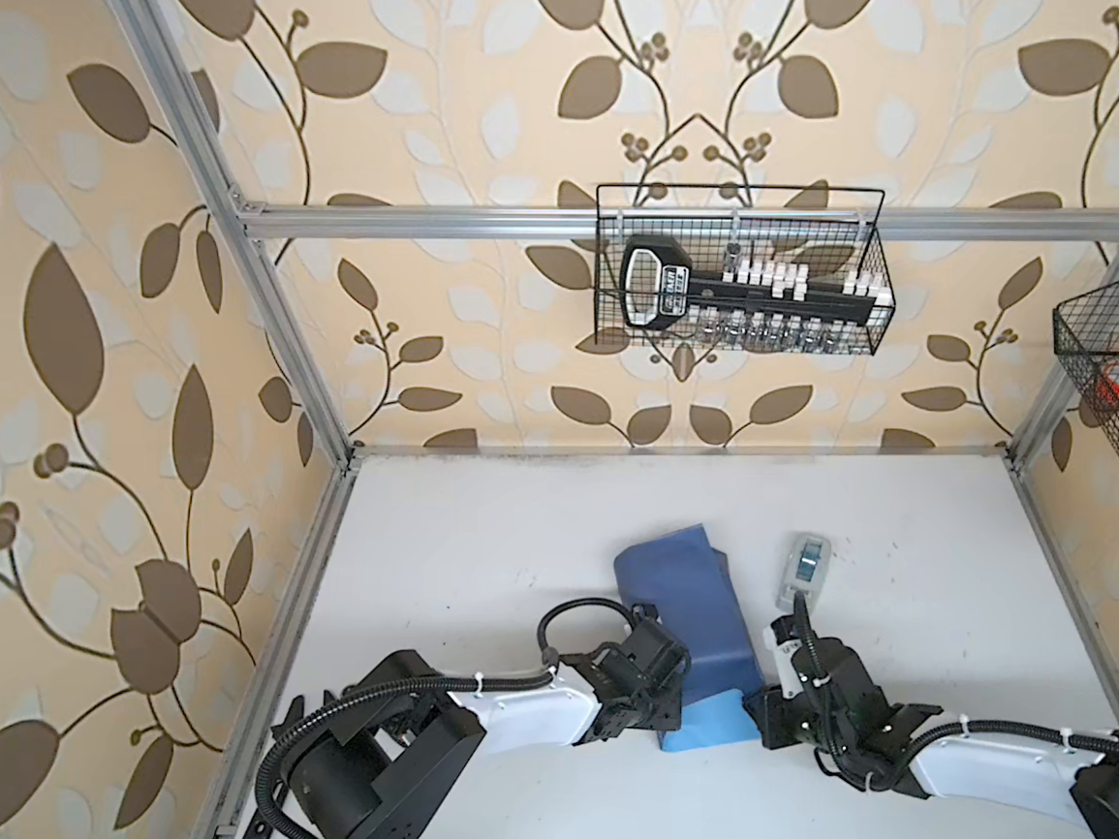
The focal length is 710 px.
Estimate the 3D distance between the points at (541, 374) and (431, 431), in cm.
24.5
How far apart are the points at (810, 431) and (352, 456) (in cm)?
80.1
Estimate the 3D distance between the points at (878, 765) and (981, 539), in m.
0.584
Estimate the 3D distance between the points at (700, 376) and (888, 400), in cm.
31.9
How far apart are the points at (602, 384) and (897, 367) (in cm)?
47.0
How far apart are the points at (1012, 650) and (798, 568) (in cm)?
31.0
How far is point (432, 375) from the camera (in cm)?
114.1
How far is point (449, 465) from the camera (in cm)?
122.6
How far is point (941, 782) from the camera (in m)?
0.617
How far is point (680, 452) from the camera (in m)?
1.260
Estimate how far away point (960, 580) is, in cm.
105.9
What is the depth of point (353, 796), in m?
0.468
